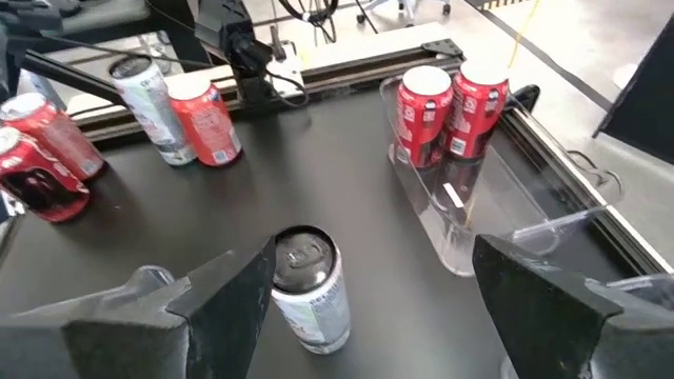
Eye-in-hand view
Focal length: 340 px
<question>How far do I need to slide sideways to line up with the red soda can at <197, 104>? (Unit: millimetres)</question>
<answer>Close to 197 millimetres left.</answer>
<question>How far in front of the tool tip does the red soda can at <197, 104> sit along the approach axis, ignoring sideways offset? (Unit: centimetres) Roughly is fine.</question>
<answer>Roughly 35 centimetres.</answer>
